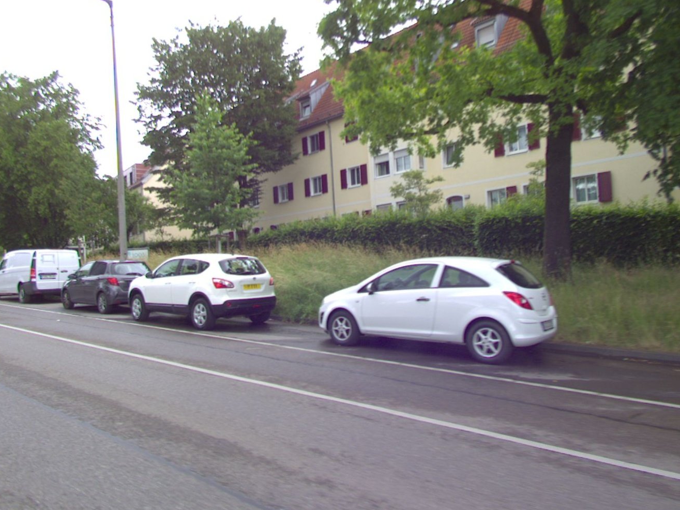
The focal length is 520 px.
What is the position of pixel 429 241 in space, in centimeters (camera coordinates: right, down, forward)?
(366, -53, 2140)

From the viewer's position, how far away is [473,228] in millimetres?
23357

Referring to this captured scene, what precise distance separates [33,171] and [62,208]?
2721 millimetres

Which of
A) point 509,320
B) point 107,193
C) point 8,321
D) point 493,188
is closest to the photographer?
point 509,320

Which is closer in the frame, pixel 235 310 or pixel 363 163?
pixel 235 310

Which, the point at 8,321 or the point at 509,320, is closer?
the point at 509,320

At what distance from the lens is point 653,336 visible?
7.90 metres

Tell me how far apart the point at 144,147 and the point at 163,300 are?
2350 cm

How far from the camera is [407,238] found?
22.0m

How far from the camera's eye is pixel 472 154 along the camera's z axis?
2731 centimetres

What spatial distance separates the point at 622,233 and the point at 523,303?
1186 cm

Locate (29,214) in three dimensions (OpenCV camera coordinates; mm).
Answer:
(-19723, -2467, 31900)

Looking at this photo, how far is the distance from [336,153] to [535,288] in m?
27.9

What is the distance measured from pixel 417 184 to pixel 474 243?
3.70 m

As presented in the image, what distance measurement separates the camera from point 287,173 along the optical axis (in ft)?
125

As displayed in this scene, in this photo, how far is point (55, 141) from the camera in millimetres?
30302

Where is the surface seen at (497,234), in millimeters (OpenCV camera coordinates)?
(5836, -758, 19476)

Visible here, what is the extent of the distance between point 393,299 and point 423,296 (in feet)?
1.60

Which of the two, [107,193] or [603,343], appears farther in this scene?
[107,193]

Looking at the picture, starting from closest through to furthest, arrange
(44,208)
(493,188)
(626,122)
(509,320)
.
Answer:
(509,320) → (626,122) → (493,188) → (44,208)

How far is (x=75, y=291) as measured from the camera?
590 inches

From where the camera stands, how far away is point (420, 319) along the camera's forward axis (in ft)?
25.7

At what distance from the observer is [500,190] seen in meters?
26.4
